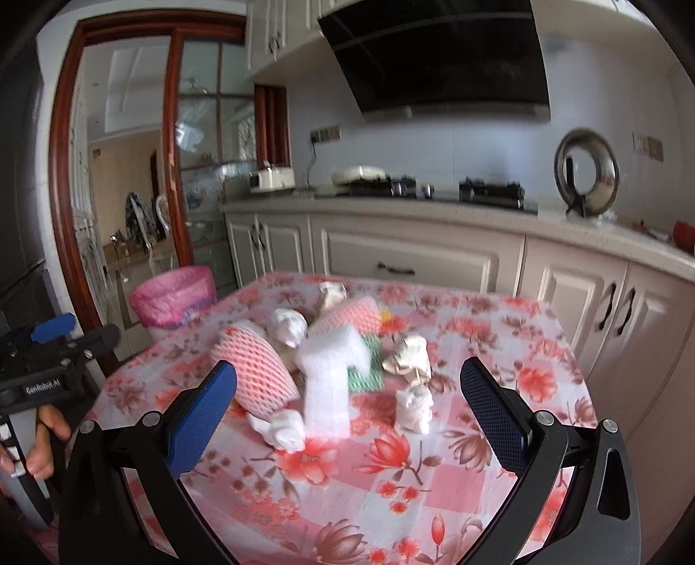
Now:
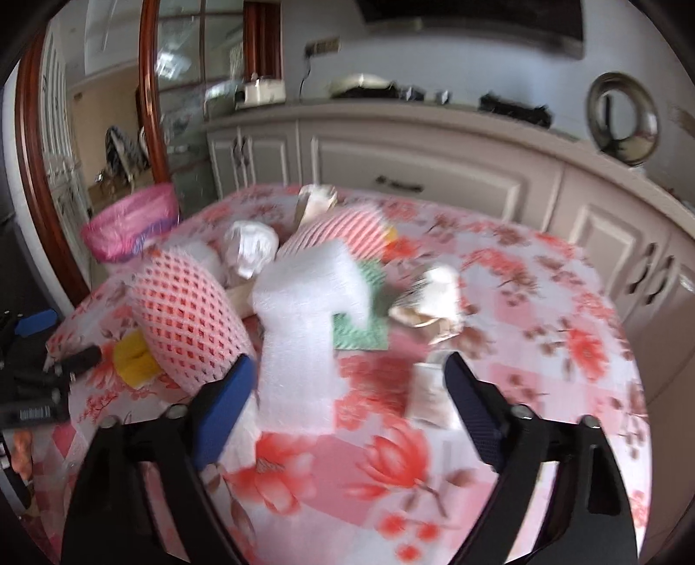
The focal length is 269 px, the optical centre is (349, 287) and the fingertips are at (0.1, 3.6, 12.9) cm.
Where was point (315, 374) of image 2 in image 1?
[338, 403]
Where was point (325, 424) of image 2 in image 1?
[344, 432]
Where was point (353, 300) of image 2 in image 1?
[360, 360]
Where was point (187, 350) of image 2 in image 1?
[260, 388]
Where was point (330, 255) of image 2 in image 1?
[346, 333]
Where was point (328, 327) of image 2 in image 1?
[345, 376]
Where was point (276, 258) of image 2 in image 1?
[308, 334]
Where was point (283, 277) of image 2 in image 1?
[317, 347]
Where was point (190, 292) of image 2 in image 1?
[260, 354]
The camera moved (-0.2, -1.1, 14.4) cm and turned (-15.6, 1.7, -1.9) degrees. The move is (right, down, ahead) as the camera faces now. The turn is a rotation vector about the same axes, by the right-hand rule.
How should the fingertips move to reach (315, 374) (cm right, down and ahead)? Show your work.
Same point in image 1: (338, 403)
Lens distortion: too large to triangulate
Depth ≈ 18.1 cm
Right of the camera ≈ -2.4 cm
Down from the camera ≈ 6.1 cm
From the fingertips = (right, down, depth) − fingertips = (-2.4, 6.1, 18.1) − (0.1, 3.6, 12.9) = (-2.5, 2.5, 5.2) cm
Would closing now pinch that exact spot? no
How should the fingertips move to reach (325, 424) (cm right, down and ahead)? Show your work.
Same point in image 1: (344, 432)
Lens distortion: too large to triangulate
Depth ≈ 16.8 cm
Right of the camera ≈ -1.7 cm
Down from the camera ≈ 9.4 cm
From the fingertips = (right, down, depth) − fingertips = (-1.7, 9.4, 16.8) − (0.1, 3.6, 12.9) = (-1.8, 5.8, 3.9) cm
Would closing now pinch that exact spot? no
